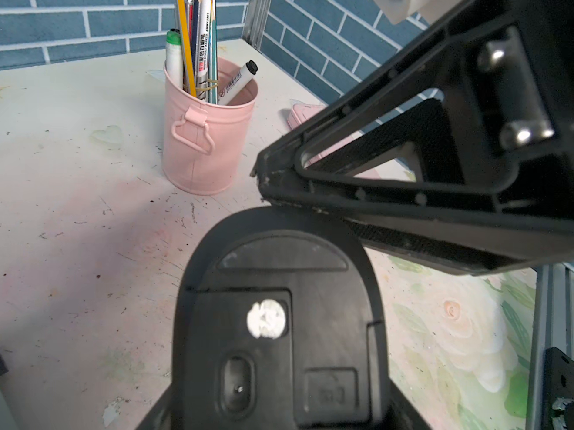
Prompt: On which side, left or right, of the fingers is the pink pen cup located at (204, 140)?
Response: Left

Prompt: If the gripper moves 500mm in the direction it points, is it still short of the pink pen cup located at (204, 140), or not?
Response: No

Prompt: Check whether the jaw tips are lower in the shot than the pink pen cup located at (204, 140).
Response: Yes

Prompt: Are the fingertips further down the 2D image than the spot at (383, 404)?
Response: No

